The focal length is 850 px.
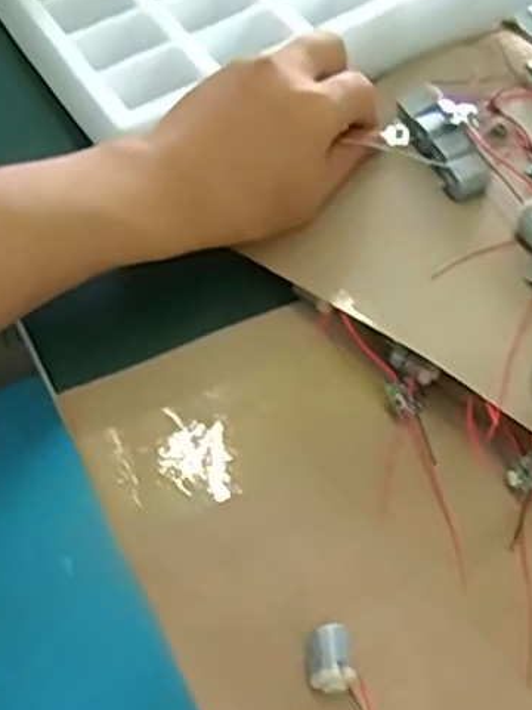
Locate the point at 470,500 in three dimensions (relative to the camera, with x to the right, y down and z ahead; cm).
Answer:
(9.4, 6.7, 38.9)

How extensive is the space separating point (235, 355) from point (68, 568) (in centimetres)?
80.7

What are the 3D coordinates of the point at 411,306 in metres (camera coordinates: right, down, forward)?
(0.070, -0.023, 0.418)

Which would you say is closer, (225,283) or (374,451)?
(374,451)

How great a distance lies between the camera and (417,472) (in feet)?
1.30

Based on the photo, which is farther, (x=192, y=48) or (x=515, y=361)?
(x=192, y=48)

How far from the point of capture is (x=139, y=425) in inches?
16.00

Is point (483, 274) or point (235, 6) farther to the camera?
point (235, 6)

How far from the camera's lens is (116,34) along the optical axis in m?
0.50

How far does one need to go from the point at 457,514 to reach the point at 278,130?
197 mm

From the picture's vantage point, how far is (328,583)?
14.40 inches

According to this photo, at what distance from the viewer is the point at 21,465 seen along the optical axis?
1.20 m

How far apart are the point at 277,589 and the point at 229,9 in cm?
33.5

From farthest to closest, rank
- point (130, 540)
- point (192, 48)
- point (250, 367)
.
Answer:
point (192, 48) > point (250, 367) > point (130, 540)

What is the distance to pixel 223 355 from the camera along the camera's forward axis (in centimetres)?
43.0

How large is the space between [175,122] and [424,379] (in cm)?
17.7

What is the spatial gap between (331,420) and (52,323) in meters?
0.15

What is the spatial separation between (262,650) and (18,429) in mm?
942

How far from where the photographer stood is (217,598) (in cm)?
35.9

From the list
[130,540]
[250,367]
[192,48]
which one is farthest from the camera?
[192,48]

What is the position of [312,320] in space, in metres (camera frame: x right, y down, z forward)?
(0.024, -0.017, 0.439)

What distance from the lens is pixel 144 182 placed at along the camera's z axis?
0.40 metres

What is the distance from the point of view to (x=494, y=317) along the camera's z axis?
0.41 meters
